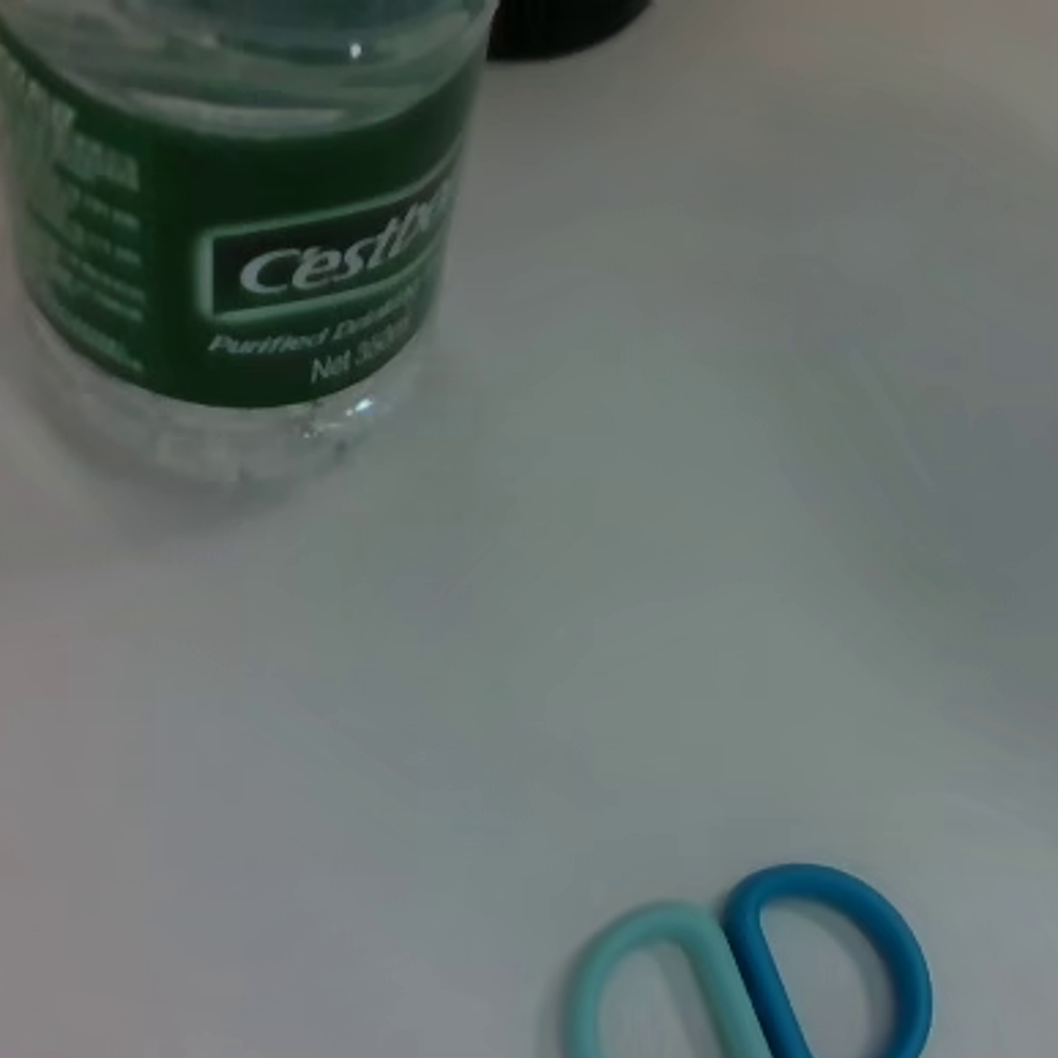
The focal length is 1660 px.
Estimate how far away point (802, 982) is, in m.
0.236
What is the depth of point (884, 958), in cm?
23.9
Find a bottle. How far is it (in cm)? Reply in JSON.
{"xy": [231, 170], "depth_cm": 18.5}
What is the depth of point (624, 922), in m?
0.233
